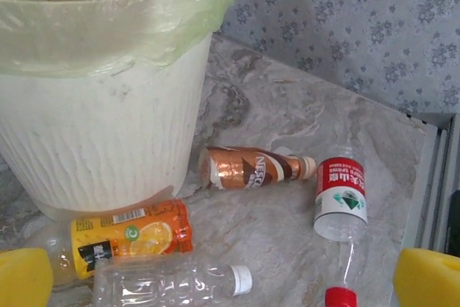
### Which side of the bottle at (139, 291) do I put my fingers on to slide it closer to the gripper, right or left, in the camera view?
Left

### Picture this frame reflected across its vertical center line. On which side of the bottle at (139, 291), left or right, does the red cap at (340, 300) land?
Left

### Which side of the red cap at (340, 300) do I put my fingers on to slide it farther from the gripper, right or left, in the camera view?
Left

